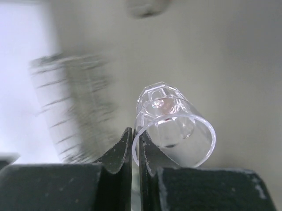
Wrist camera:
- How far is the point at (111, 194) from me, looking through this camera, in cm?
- 4.2 cm
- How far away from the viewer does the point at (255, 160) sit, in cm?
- 27.4 cm
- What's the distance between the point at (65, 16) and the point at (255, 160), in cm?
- 65.0 cm
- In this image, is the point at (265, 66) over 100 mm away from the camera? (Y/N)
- Y
